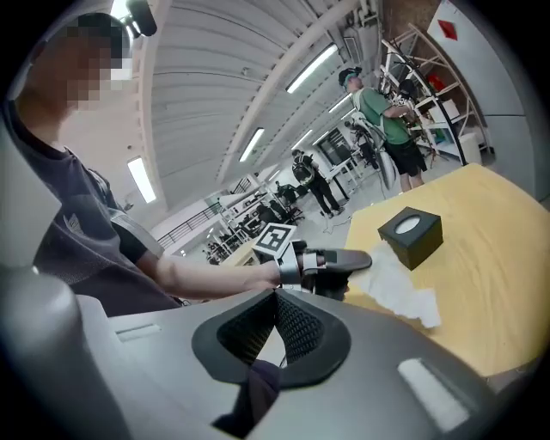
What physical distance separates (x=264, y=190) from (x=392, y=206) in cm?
437.7

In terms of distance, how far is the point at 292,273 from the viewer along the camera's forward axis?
17.4 centimetres

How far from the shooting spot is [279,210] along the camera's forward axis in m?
4.288

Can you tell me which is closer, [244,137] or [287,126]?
[244,137]

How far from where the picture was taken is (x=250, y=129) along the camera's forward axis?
2735mm

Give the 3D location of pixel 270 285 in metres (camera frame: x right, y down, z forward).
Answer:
(-0.008, 0.098, 0.195)

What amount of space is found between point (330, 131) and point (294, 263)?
18.799ft

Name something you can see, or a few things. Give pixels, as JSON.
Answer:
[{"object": "green shirt", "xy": [394, 131]}]

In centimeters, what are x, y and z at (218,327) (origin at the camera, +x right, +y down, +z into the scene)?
(-3.6, 6.6, 6.6)

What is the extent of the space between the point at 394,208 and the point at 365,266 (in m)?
0.407

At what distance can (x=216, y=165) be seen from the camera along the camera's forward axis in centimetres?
328.5

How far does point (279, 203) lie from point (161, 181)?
3.322 metres

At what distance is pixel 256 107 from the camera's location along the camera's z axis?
6.641 ft

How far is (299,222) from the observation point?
13.580ft

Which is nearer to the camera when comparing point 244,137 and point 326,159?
point 244,137

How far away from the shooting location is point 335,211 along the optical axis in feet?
9.093

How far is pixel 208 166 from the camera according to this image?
9.958 feet

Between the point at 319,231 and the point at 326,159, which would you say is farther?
the point at 326,159
